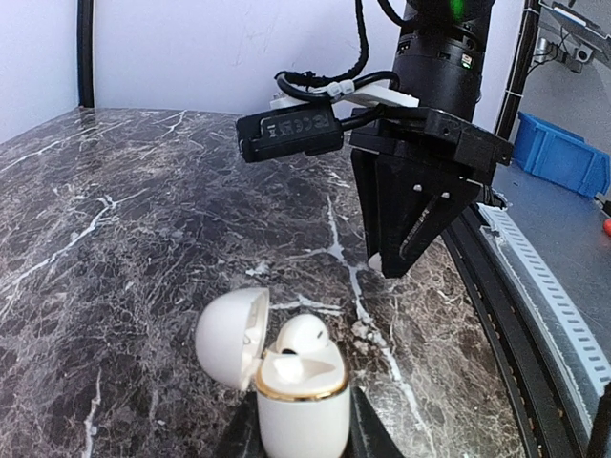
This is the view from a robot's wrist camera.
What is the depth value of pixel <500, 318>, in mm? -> About 218mm.
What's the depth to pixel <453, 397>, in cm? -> About 15.9cm.
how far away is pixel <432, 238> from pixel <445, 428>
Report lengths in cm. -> About 11.5cm.
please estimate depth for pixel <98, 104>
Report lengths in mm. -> About 695mm.
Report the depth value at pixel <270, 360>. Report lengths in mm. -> About 72mm.
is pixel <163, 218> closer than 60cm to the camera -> Yes.
